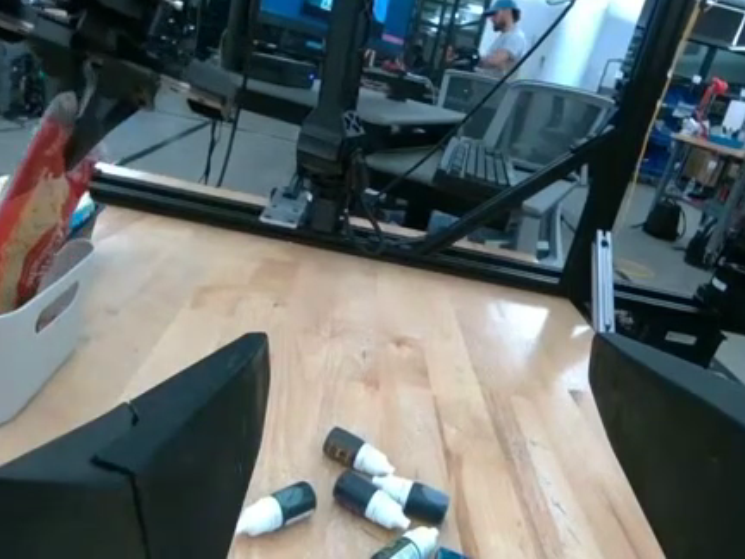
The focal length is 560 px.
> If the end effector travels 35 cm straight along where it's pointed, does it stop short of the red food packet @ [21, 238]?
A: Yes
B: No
B
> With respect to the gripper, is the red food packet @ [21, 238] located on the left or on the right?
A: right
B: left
B
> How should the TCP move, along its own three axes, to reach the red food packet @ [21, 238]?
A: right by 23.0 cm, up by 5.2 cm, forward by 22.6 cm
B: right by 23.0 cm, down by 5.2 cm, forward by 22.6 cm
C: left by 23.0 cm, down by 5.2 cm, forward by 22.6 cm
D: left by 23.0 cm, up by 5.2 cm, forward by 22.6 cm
C
